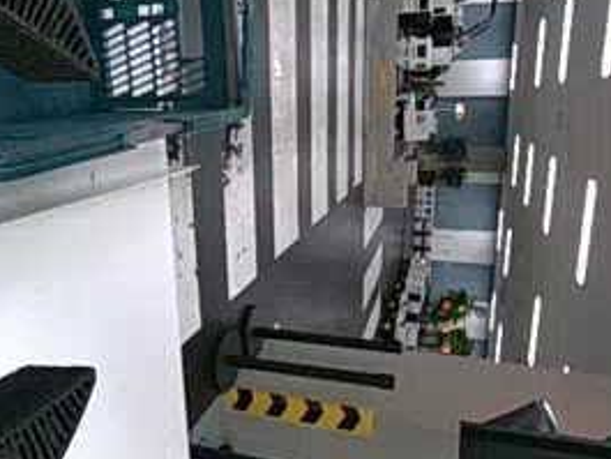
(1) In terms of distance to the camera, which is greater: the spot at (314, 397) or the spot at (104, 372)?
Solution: The spot at (314, 397).
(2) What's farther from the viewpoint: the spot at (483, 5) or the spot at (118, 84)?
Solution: The spot at (483, 5).
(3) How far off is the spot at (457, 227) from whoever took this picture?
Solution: ~1286 centimetres.
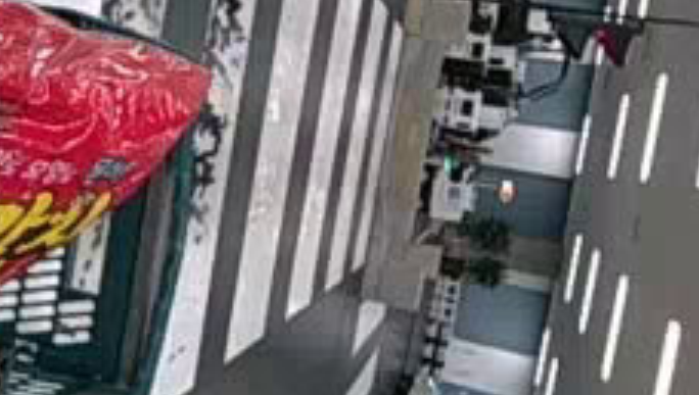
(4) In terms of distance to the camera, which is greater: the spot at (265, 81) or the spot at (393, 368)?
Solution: The spot at (393, 368).
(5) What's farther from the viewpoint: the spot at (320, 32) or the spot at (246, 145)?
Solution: The spot at (320, 32).
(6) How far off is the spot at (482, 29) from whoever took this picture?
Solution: ~882 centimetres.
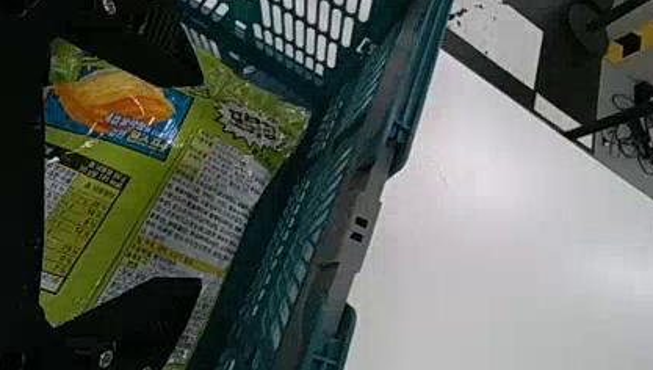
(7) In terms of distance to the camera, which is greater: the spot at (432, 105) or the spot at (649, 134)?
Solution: The spot at (649, 134).
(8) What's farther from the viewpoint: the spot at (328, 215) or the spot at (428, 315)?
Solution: The spot at (428, 315).
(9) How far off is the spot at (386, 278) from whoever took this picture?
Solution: ~29 centimetres.
